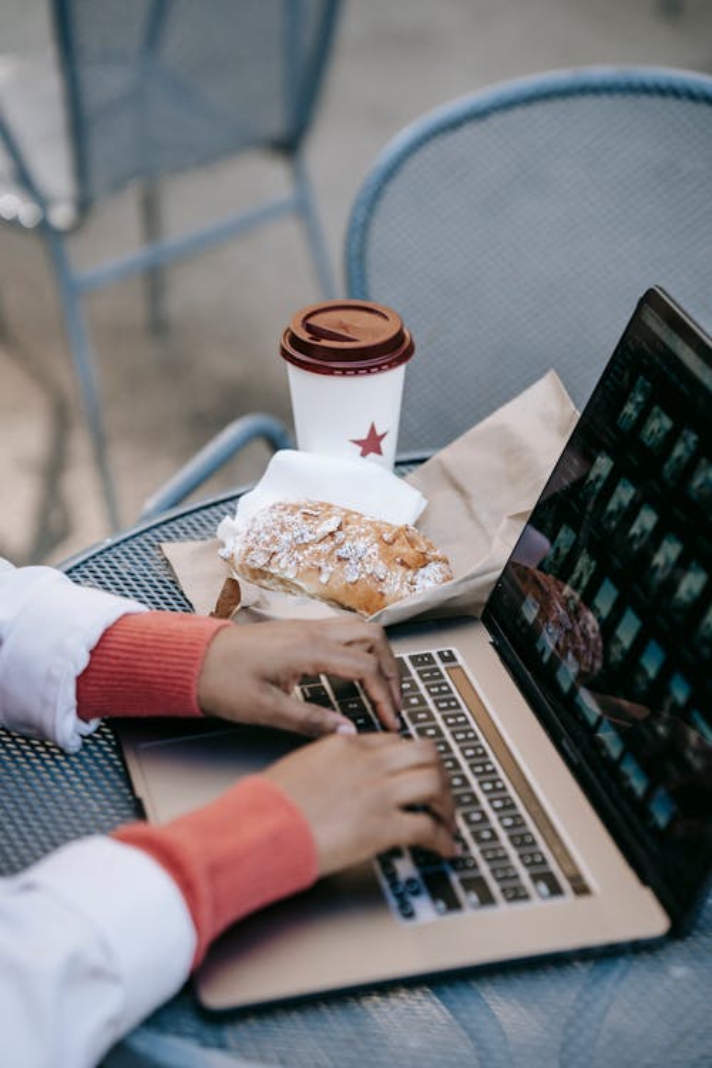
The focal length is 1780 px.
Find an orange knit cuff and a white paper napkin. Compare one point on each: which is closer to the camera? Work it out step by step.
Orange knit cuff: pixel (232, 855), depth ≈ 95.7 cm
White paper napkin: pixel (328, 487), depth ≈ 126.4 cm
Comparison: 95.7 < 126.4
Closer to the camera: orange knit cuff
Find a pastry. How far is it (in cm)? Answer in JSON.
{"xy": [338, 556], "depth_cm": 119.4}
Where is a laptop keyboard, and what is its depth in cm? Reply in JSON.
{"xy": [479, 795], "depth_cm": 105.2}
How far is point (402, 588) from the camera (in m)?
1.187
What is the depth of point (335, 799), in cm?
98.6
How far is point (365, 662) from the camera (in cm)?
108.0
